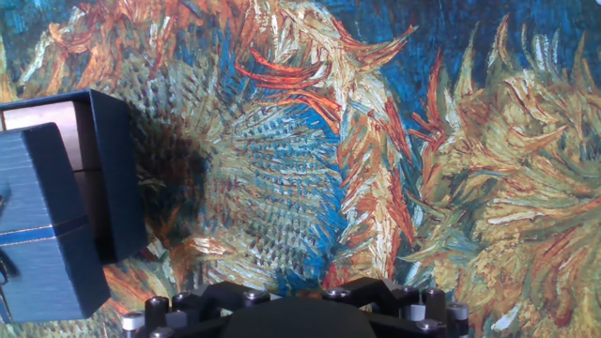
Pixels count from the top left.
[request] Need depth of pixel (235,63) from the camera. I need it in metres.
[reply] About 0.425 metres
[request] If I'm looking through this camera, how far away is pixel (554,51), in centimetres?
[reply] About 42.9 centimetres
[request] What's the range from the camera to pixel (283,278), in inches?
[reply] About 16.7 inches
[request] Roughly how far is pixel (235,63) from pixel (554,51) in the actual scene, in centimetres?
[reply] About 32.1 centimetres
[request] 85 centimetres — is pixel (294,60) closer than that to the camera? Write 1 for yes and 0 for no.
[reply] 1
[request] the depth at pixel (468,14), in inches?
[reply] About 16.8 inches
